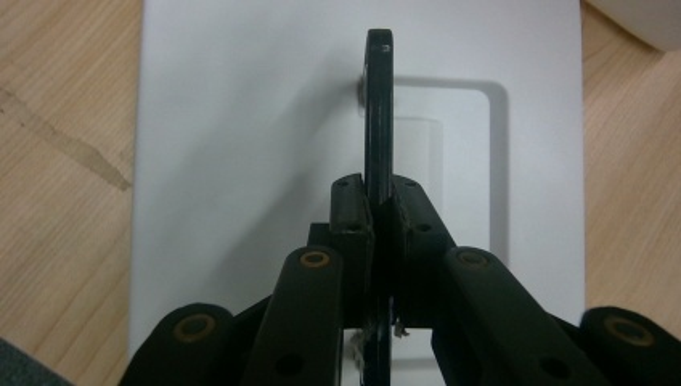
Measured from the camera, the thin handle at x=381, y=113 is 91 millimetres away.
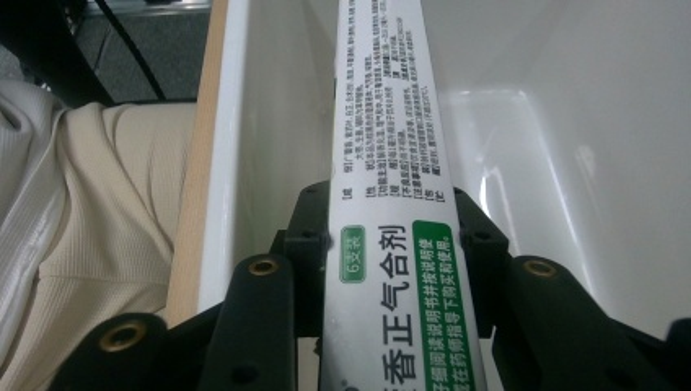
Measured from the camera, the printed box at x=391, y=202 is 78 millimetres away.
